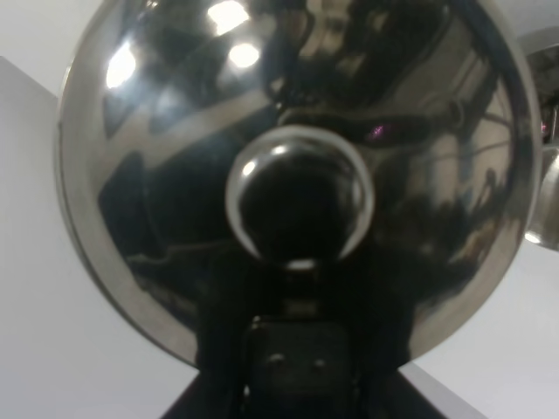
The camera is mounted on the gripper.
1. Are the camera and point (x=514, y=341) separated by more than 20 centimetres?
yes
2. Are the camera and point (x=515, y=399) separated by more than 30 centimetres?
yes
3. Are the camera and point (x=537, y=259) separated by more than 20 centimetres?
yes
